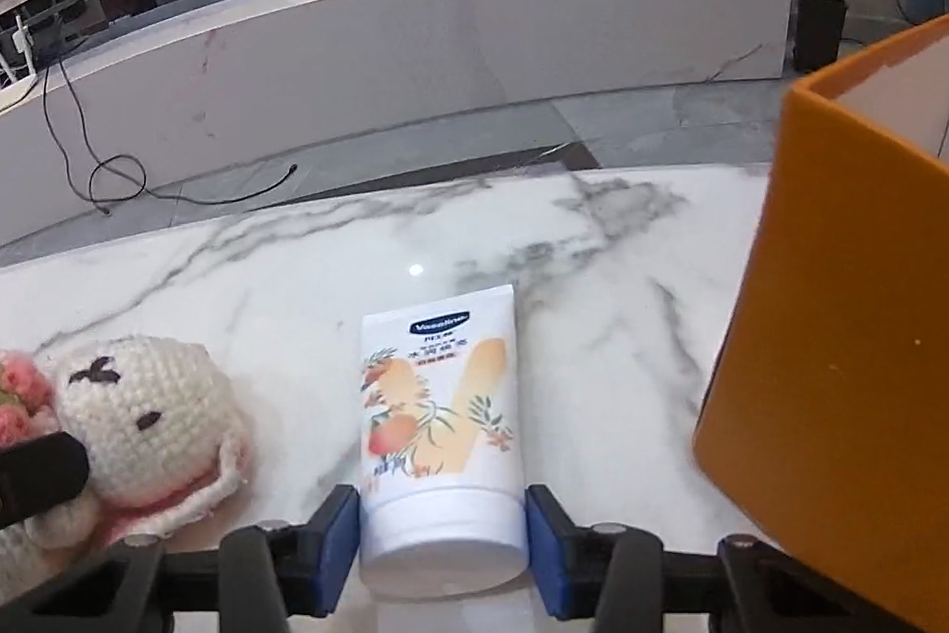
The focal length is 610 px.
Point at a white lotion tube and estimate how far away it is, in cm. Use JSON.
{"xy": [442, 446], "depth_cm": 13.5}
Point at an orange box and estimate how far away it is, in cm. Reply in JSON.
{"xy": [903, 412], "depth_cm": 9.3}
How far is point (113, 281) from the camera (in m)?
0.272
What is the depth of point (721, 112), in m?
1.097
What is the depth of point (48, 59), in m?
1.036
